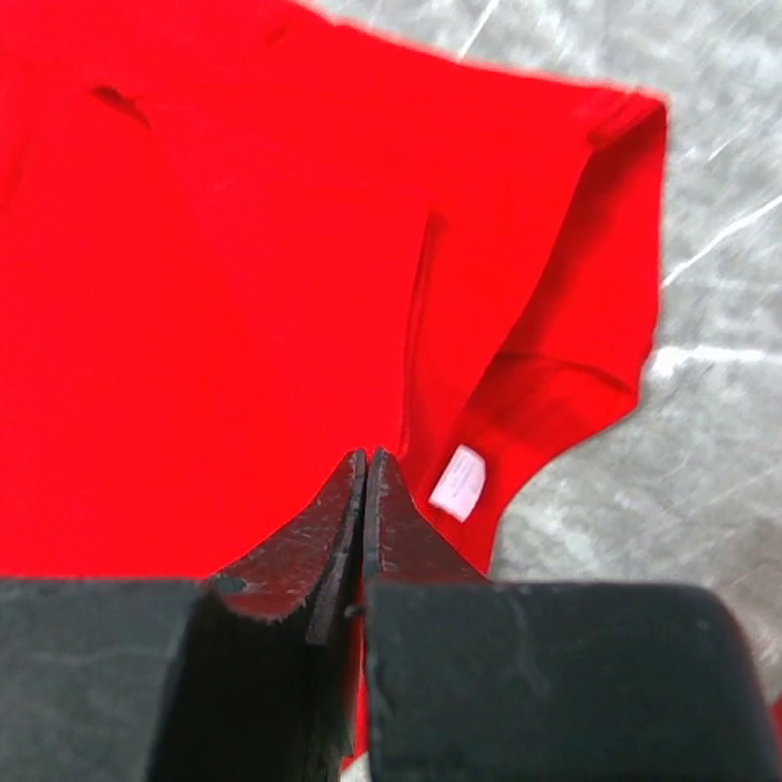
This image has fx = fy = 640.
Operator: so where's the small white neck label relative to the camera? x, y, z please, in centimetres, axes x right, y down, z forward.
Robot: (2.6, 4.2, 25.9)
